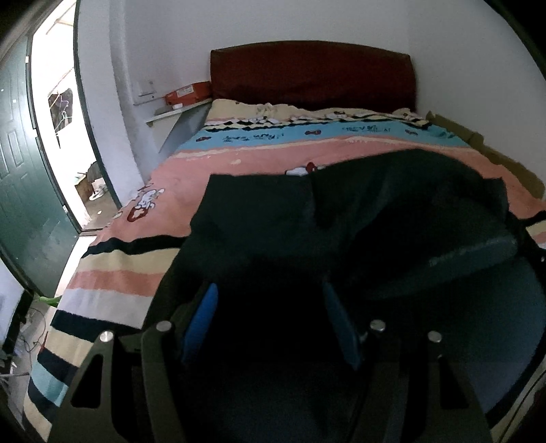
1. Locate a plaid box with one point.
not in the image
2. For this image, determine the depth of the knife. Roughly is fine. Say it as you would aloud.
knife not found
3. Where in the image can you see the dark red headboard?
311,78
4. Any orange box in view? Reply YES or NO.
YES
